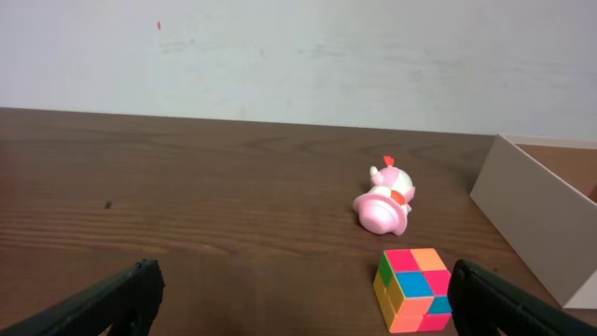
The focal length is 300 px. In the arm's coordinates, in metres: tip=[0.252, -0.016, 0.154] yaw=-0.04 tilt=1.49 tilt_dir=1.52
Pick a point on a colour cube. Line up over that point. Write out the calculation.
Colour cube: at (411, 281)
Spot straight below the gripper: below the picture
Offset right in the picture ≈ 0.102 m
Offset up in the picture ≈ 0.099 m
Picture right, in the arm's axes = (cos(yaw), sin(yaw)) = (cos(-0.04), sin(-0.04)) = (0.999, -0.040)
Picture up, in the arm's axes = (-sin(yaw), cos(yaw)) = (0.040, 0.999)
Move = offset right × picture right + offset up × picture up = 0.102 × (0.999, -0.040) + 0.099 × (0.040, 0.999) = (0.106, 0.095) m
New position = tip + move = (0.252, -0.016) + (0.106, 0.095) = (0.358, 0.079) m
Distance to move = √(0.106² + 0.095²) = 0.142 m
Lined up to begin with (within 0.02 m)? 0.142 ≥ 0.02, so no
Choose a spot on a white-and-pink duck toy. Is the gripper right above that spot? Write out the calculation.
White-and-pink duck toy: at (382, 206)
Spot straight below the gripper: below the picture
Offset right in the picture ≈ 0.104 m
Offset up in the picture ≈ 0.206 m
Picture right, in the arm's axes = (cos(yaw), sin(yaw)) = (cos(-0.04), sin(-0.04)) = (0.999, -0.040)
Picture up, in the arm's axes = (-sin(yaw), cos(yaw)) = (0.040, 0.999)
Move = offset right × picture right + offset up × picture up = 0.104 × (0.999, -0.040) + 0.206 × (0.040, 0.999) = (0.112, 0.202) m
New position = tip + move = (0.252, -0.016) + (0.112, 0.202) = (0.364, 0.186) m
Distance to move = √(0.112² + 0.202²) = 0.231 m
Lined up (within 0.02 m)? 0.231 ≥ 0.02, so no
